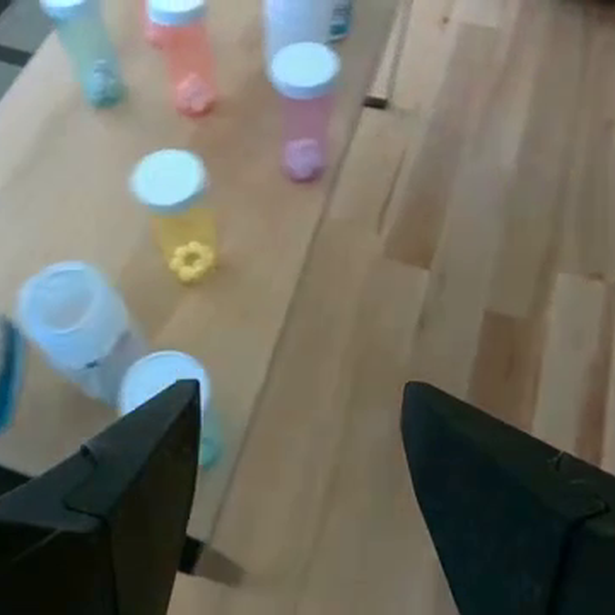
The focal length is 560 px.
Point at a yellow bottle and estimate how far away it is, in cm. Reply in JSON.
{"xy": [168, 181], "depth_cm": 20.0}
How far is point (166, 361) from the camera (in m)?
0.17
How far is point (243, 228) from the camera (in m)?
0.26
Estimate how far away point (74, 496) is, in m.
0.06
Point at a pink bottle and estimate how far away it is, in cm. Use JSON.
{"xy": [304, 65], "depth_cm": 22.5}
